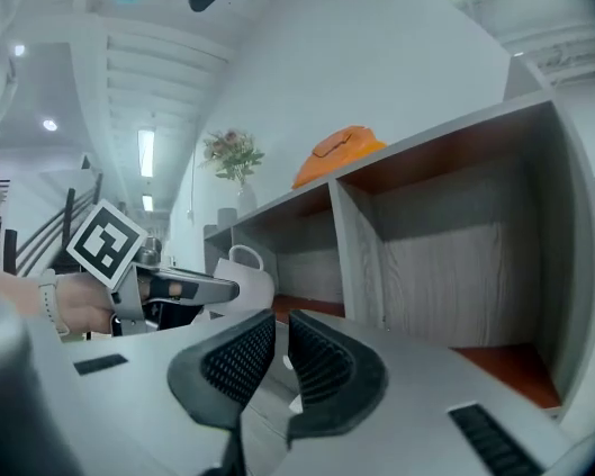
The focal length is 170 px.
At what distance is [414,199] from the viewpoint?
0.244 meters

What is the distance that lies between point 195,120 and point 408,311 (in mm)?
2583

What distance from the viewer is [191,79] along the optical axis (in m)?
1.094

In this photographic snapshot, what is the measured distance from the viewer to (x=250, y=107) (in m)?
0.638

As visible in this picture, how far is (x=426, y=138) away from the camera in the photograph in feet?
0.410

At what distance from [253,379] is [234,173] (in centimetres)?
52.5

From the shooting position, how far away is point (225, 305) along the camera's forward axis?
203mm

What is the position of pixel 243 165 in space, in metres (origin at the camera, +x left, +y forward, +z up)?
(0.168, 0.488, 0.226)

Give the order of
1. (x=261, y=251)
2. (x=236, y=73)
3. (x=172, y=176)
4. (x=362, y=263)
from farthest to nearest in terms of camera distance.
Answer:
(x=172, y=176)
(x=236, y=73)
(x=261, y=251)
(x=362, y=263)

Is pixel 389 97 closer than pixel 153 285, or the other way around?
pixel 153 285

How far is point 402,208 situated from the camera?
0.852 feet

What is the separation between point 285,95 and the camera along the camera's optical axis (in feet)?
1.542

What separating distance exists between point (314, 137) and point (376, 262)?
1.112ft

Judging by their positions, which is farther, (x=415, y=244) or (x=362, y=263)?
(x=415, y=244)

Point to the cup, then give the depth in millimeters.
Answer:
(245, 279), 236 millimeters

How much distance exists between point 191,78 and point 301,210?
1.981 meters

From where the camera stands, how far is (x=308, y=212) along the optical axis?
371mm

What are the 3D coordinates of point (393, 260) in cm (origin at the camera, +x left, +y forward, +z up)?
(-16.4, 27.4, -4.0)
